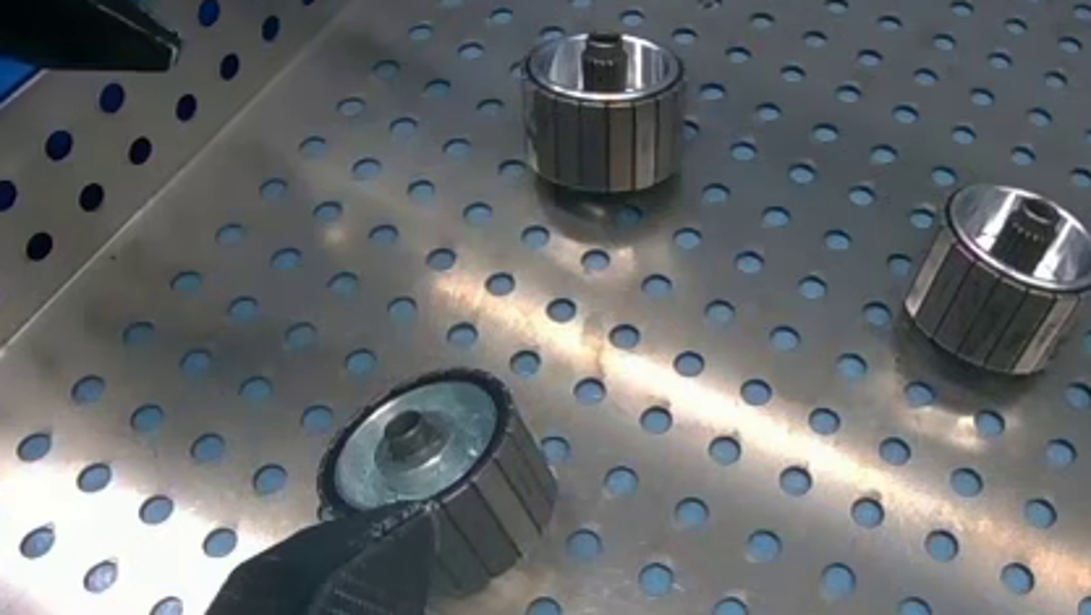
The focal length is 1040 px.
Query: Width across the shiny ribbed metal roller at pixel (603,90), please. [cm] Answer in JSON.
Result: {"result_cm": 3.7}
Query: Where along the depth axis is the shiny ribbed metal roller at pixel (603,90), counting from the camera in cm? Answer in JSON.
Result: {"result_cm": 24.7}
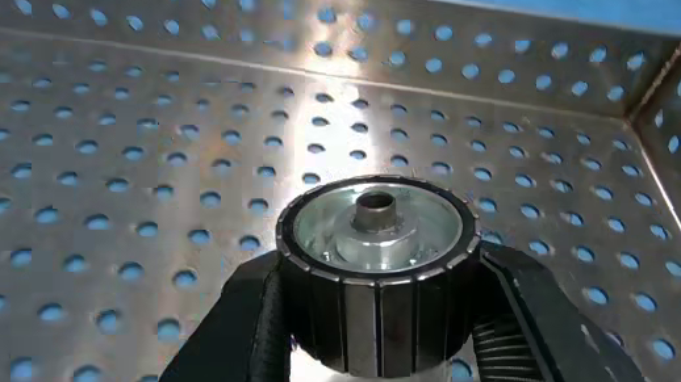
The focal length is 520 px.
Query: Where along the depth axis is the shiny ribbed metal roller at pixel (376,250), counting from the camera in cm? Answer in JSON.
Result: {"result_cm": 8.4}
